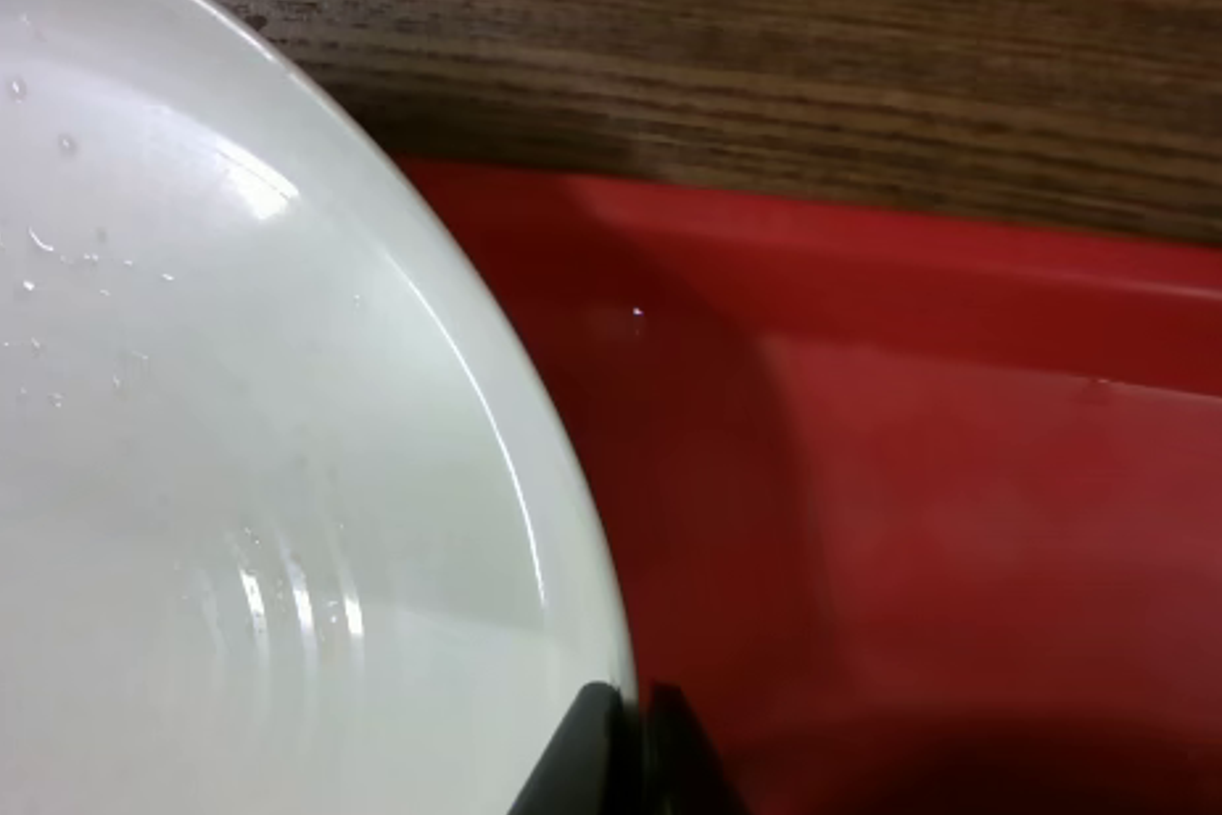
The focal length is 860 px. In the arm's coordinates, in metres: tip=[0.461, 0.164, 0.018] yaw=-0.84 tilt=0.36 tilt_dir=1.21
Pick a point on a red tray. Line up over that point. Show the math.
Red tray: pixel (1041, 481)
Spot straight below the gripper: (659, 644)
Error right in the image ~ 0.048 m
Error up in the image ~ 0.025 m
Image right, in the arm's axes = (cos(yaw), sin(yaw)) = (cos(-0.84), sin(-0.84)) = (0.667, -0.745)
Image up, in the arm's axes = (-sin(yaw), cos(yaw)) = (0.745, 0.667)
Move = error right * image right + error up * image up = 0.048 * (0.667, -0.745) + 0.025 * (0.745, 0.667) = (0.051, -0.019) m
New position = tip + move = (0.461, 0.164) + (0.051, -0.019) = (0.512, 0.145) m
Distance to move = sqrt(0.051**2 + (-0.019)**2) = 0.054 m
Lined up already (within 0.02 m)? 0.054 >= 0.02, so no
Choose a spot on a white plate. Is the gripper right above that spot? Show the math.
White plate: pixel (207, 605)
Spot straight below the gripper: (659, 644)
Error right in the image ~ -0.063 m
Error up in the image ~ 0.004 m
Image right, in the arm's axes = (cos(yaw), sin(yaw)) = (cos(-0.84), sin(-0.84)) = (0.667, -0.745)
Image up, in the arm's axes = (-sin(yaw), cos(yaw)) = (0.745, 0.667)
Move = error right * image right + error up * image up = -0.063 * (0.667, -0.745) + 0.004 * (0.745, 0.667) = (-0.039, 0.050) m
New position = tip + move = (0.461, 0.164) + (-0.039, 0.050) = (0.422, 0.214) m
Distance to move = sqrt((-0.039)**2 + 0.050**2) = 0.063 m
Lined up (within 0.02 m)? 0.063 >= 0.02, so no
